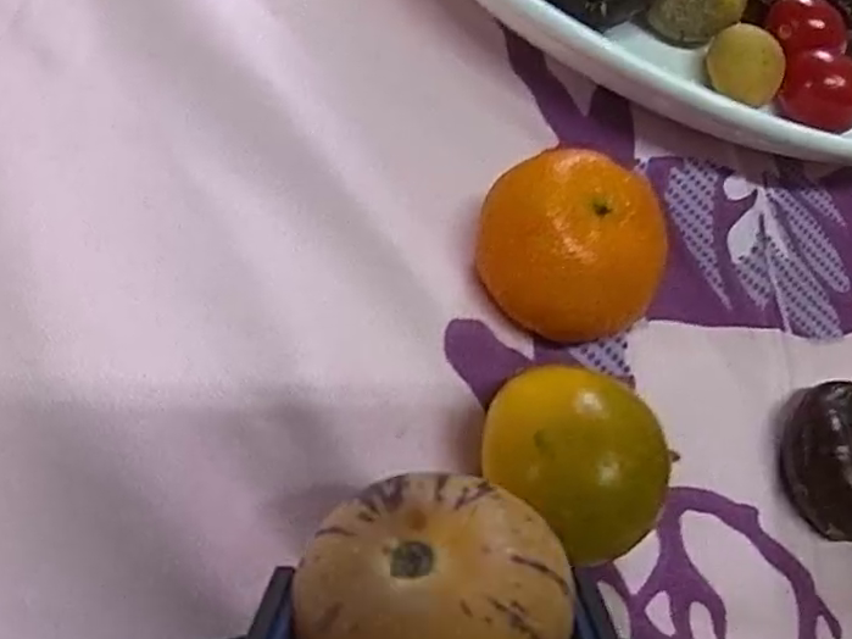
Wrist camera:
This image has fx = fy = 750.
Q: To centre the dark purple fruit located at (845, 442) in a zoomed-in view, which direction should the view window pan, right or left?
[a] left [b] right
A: [b]
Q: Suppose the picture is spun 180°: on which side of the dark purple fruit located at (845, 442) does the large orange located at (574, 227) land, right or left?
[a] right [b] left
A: [a]
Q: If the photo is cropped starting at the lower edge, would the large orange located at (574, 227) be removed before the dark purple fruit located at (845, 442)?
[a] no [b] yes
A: [a]
